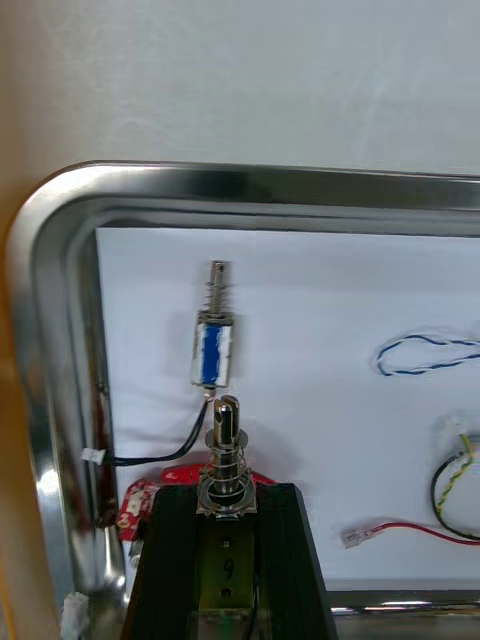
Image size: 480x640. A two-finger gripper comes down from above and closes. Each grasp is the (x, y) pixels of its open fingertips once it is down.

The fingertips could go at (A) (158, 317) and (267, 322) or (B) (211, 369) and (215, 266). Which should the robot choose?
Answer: A

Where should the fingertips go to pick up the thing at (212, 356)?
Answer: [[168, 330], [257, 339]]

